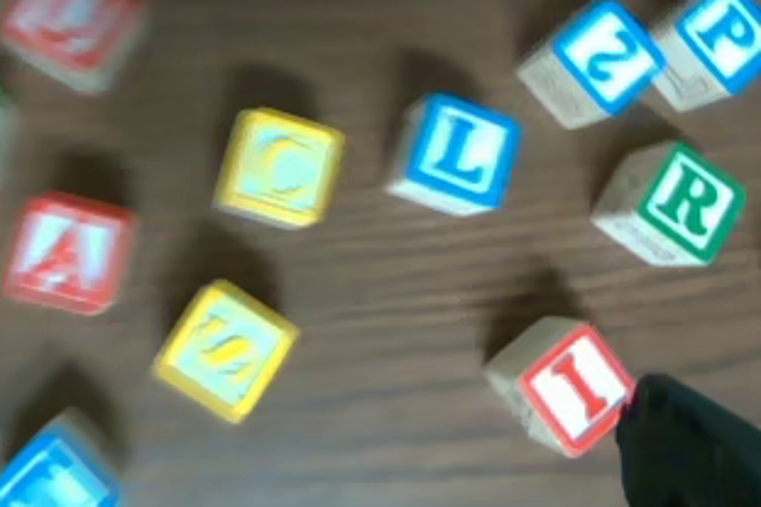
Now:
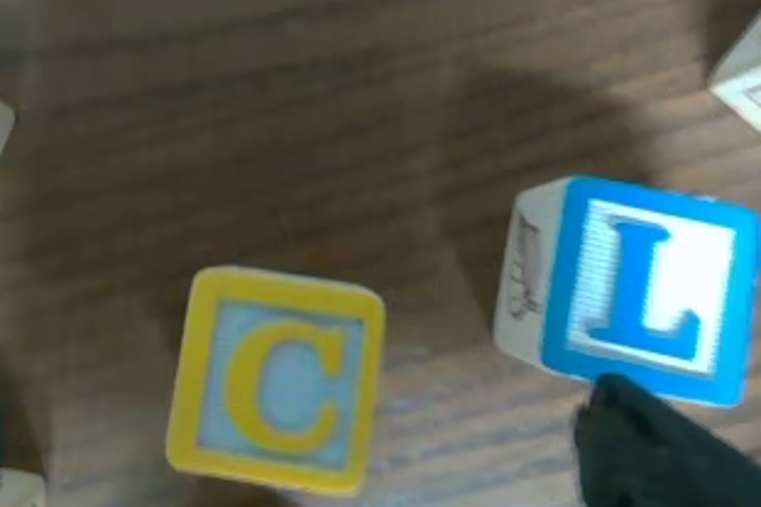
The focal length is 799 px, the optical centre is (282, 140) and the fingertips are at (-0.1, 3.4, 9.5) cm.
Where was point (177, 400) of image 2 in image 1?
[228, 169]
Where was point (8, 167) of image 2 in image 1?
[134, 53]
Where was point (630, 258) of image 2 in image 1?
[455, 137]
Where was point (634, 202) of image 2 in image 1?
[462, 108]
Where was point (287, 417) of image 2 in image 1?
[283, 185]
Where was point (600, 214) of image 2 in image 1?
[445, 114]
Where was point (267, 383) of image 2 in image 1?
[275, 167]
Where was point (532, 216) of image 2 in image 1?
[411, 118]
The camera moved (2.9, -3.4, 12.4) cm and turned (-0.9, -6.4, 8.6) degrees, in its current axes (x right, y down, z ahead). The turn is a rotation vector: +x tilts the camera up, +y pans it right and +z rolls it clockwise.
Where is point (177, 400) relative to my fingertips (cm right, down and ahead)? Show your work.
Match in image 1: (228, 169)
Lens distortion: small
Without the rotation = (228, 169) rotated by (0.9, 6.4, -8.6) degrees = (321, 157)
Disparity in y = 157 - 400 = -243 px
Pixels from centre = 157 - 140 = 17 px
Depth = (focal length * move down - pixels from centre * move ahead) / disparity = (799 * (-3.4) - 17 * 12.4) / (-243) = (-2716.6 - 210.8) / (-243) = -2927.4 / (-243) = 12.0 cm
Right of the camera = (x - centre x) * depth / focal length = (177 - 282) * 12.0 / 799 = -1.6 cm
Down from the camera = (y - centre y) * depth / focal length = (400 - 140) * 12.0 / 799 = 3.9 cm
From the fingertips = (right, down, depth) - fingertips = (-1.6, 3.9, 12.0) - (-0.1, 3.4, 9.5) = (-1.5, 0.5, 2.5) cm
Would closing now pinch that exact spot? no
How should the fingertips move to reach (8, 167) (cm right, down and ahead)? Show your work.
Match in image 1: (134, 53)
Lens distortion: small
Without the rotation = (134, 53) rotated by (0.9, 6.4, -8.6) degrees = (212, 58)
Disparity in x = 212 - 8 = 204 px
Pixels from centre = 212 - 282 = -70 px
Depth = (focal length * move right - pixels from centre * move ahead) / disparity = (799 * 2.9 - (-70) * 12.4) / 204 = (2317.1 - (-868)) / 204 = 3185.1 / 204 = 15.6 cm
Right of the camera = (x - centre x) * depth / focal length = (8 - 282) * 15.6 / 799 = -5.3 cm
Down from the camera = (y - centre y) * depth / focal length = (167 - 140) * 15.6 / 799 = 0.5 cm
From the fingertips = (right, down, depth) - fingertips = (-5.3, 0.5, 15.6) - (-0.1, 3.4, 9.5) = (-5.2, -2.9, 6.1) cm
Would closing now pinch that exact spot? no
